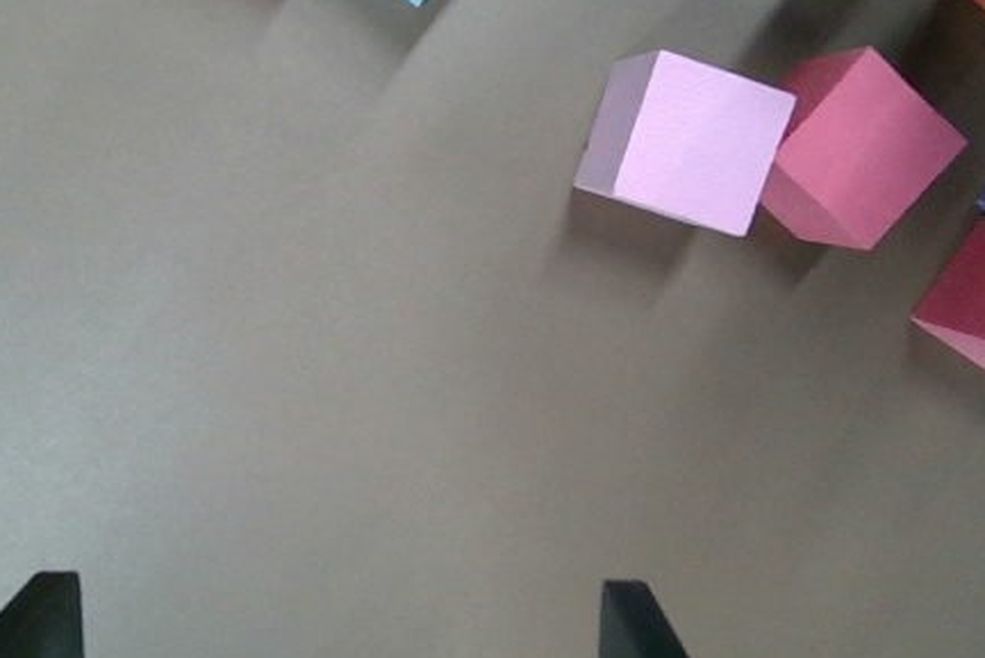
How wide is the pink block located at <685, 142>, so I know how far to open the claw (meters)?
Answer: Best guess: 0.08 meters.
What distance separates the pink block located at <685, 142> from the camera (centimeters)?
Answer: Approximately 35 centimeters.
